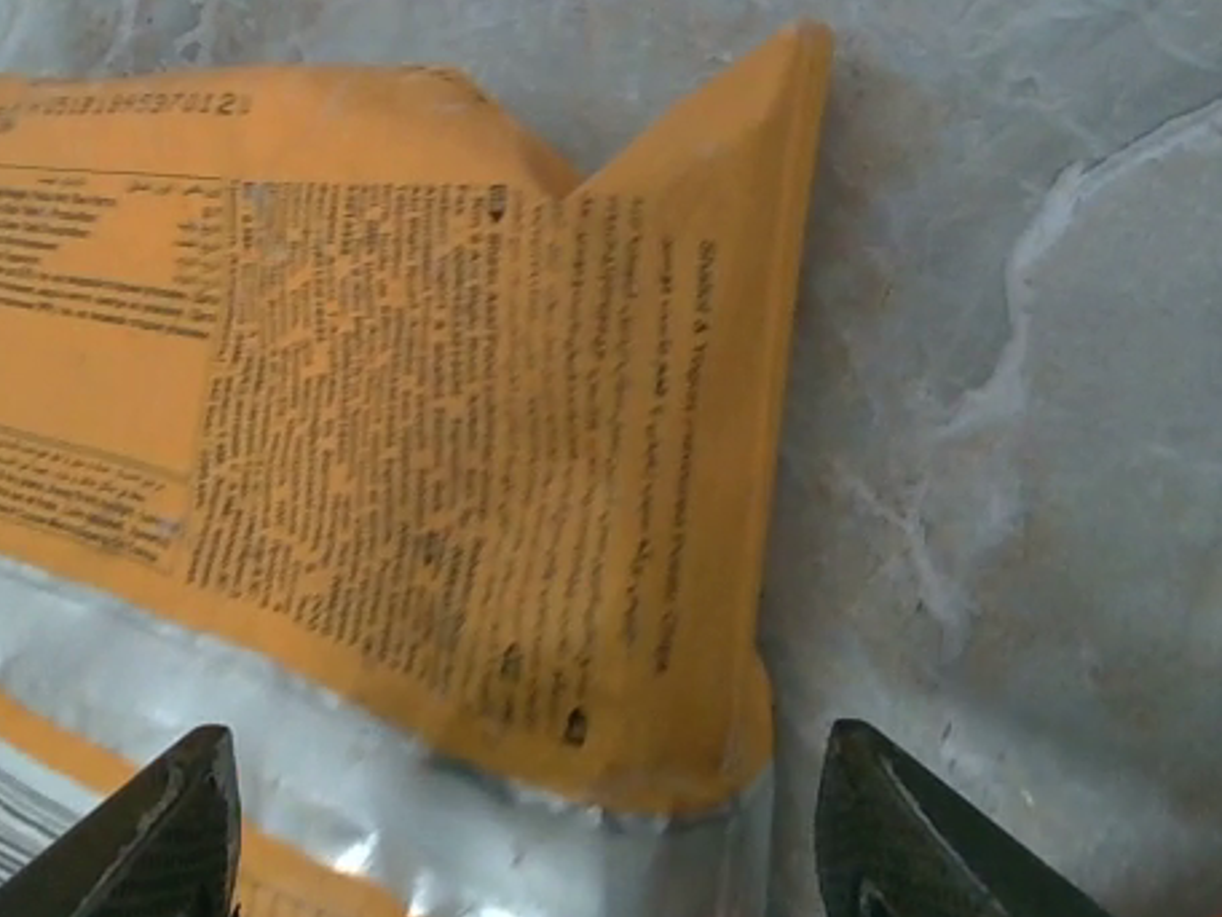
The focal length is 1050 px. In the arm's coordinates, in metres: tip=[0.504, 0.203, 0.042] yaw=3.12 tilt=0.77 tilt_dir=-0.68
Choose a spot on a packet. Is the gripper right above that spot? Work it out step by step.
Packet: pixel (333, 433)
Spot straight below the gripper: (531, 779)
Gap right in the image ≈ -0.025 m
Gap up in the image ≈ 0.031 m
Image right, in the arm's axes = (cos(yaw), sin(yaw)) = (cos(3.12), sin(3.12)) = (-1.000, 0.022)
Image up, in the arm's axes = (-sin(yaw), cos(yaw)) = (-0.022, -1.000)
Move = gap right × image right + gap up × image up = -0.025 × (-1.000, 0.022) + 0.031 × (-0.022, -1.000) = (0.024, -0.032) m
Goal = tip + move = (0.504, 0.203) + (0.024, -0.032) = (0.528, 0.171) m
Distance to move = √(0.024² + (-0.032)²) = 0.040 m
Lined up (within 0.02 m)? 0.040 ≥ 0.02, so no
